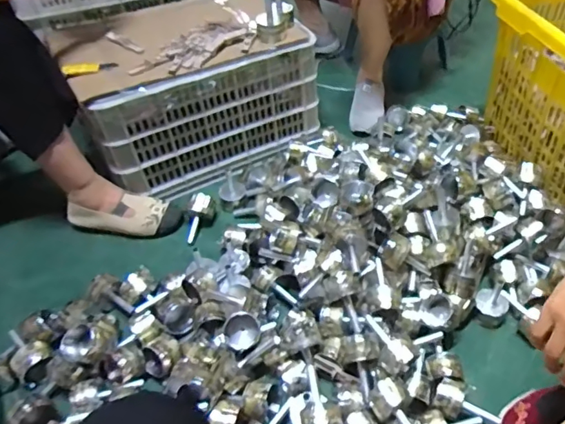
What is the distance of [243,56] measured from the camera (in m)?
1.092

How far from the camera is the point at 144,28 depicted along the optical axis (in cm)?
116.7

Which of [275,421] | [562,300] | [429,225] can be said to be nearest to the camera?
[562,300]

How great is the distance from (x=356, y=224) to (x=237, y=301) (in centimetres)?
25.7

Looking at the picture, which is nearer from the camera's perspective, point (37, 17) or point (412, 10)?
point (412, 10)

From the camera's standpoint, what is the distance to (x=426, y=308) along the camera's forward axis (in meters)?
0.872

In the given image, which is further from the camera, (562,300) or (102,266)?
(102,266)

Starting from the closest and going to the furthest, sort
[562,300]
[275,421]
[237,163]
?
1. [562,300]
2. [275,421]
3. [237,163]

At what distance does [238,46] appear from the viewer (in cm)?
109.3

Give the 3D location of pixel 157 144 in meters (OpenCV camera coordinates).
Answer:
(-0.266, -0.148, 1.138)

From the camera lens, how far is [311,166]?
1.102 meters

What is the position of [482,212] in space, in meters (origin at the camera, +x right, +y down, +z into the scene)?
(0.402, 0.001, 0.939)

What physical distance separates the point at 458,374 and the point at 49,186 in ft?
3.674

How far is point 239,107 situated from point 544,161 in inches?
27.60

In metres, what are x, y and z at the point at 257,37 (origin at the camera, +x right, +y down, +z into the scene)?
(-0.049, -0.384, 1.103)

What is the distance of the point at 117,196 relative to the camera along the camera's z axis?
1.166 metres

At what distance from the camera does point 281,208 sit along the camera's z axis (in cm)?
103.3

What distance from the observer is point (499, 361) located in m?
0.847

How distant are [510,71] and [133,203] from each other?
0.899 metres

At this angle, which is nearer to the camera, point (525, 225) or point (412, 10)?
point (525, 225)

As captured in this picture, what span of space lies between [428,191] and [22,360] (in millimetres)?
787

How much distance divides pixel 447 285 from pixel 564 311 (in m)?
0.398

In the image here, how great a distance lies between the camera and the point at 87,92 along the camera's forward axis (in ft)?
3.351
